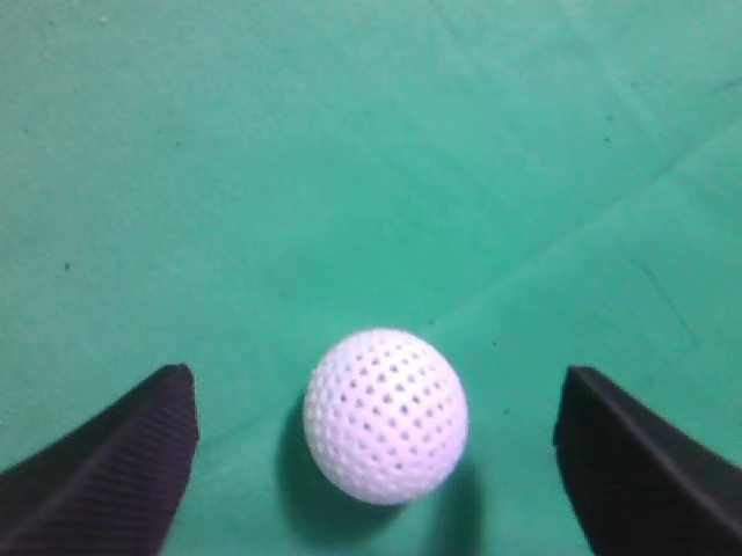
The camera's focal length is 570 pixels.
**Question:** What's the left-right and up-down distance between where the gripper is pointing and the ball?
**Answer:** 0.1in right and 0.1in down.

